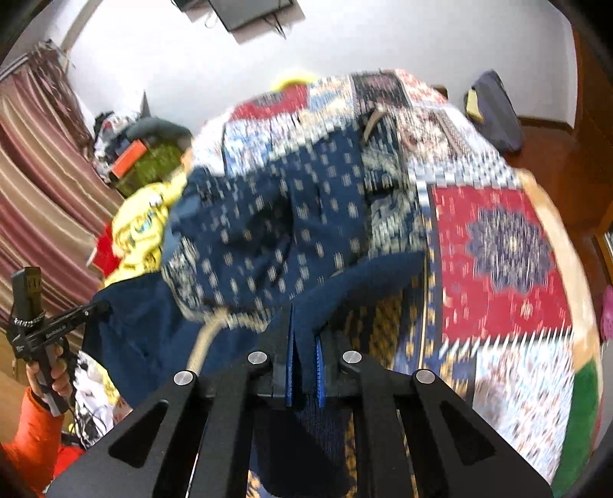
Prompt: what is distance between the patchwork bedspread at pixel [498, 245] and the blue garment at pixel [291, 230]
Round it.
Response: about 10 in

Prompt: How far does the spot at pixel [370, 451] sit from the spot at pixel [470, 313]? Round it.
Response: about 7 in

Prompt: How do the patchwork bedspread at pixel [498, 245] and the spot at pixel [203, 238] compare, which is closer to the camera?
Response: the patchwork bedspread at pixel [498, 245]

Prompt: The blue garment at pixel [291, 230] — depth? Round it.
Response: about 11 in

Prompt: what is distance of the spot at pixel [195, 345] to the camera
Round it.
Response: about 9 in

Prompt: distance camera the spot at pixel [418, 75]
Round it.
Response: about 36 in

